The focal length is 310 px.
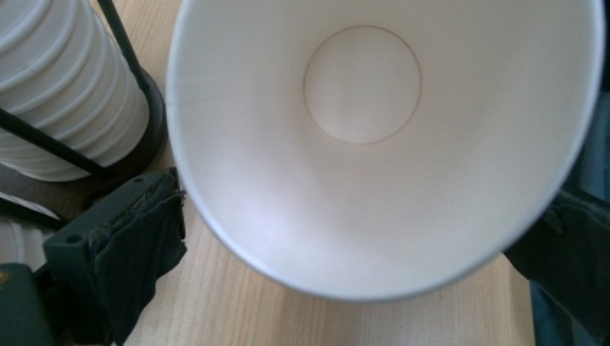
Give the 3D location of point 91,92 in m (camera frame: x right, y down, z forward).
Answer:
(-0.102, -0.038, 0.149)

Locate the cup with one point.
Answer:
(360, 144)

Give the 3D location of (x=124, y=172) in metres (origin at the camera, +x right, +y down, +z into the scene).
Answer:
(-0.113, -0.001, 0.195)

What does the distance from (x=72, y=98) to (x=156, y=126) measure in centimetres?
6.8

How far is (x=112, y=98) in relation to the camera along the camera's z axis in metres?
0.17

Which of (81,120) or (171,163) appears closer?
(81,120)

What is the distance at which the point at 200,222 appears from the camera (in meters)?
0.20

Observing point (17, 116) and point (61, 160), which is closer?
point (17, 116)

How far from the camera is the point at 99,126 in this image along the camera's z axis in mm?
164

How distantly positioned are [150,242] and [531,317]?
0.24m

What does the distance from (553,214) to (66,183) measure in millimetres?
231

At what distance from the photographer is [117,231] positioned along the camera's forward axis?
0.06m

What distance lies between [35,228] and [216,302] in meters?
0.10

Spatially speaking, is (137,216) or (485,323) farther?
(485,323)

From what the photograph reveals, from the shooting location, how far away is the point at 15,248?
130mm

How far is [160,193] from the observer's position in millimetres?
78

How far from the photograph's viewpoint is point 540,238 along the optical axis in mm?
67

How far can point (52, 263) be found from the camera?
0.06 metres
